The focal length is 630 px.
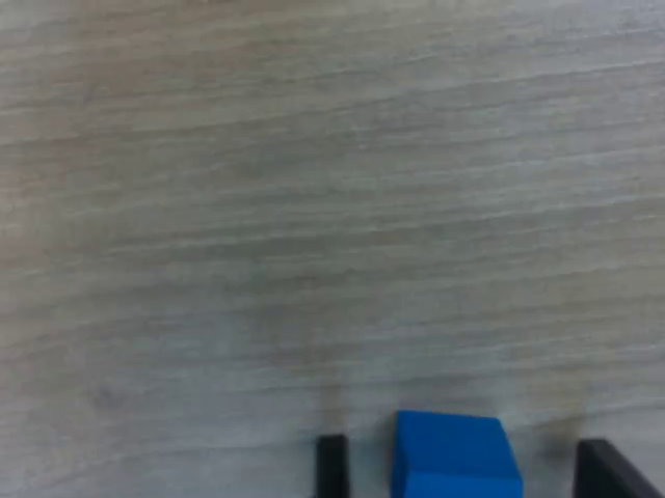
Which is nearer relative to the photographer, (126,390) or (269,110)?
(269,110)

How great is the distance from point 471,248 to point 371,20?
0.055m

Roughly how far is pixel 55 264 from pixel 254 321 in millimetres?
48

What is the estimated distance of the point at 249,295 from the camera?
152 mm

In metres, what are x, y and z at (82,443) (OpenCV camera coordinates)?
(-0.064, 0.050, 0.165)

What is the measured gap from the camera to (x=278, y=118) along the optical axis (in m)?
0.139

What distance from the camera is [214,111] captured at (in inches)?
5.48

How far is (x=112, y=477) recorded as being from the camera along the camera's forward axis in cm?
16.8

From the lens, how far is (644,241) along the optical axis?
0.481 ft

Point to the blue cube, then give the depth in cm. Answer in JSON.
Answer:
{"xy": [454, 458], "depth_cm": 14.2}

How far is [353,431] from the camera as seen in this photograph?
0.163m

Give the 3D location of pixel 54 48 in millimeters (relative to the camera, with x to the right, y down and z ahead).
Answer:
(-59, -43, 136)

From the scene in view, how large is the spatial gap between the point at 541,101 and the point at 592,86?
1.1cm

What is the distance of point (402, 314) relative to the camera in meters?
0.153

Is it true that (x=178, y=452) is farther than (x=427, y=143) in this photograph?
Yes

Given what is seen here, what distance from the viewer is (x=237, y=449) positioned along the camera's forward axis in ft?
0.541

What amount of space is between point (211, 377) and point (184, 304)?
0.020m
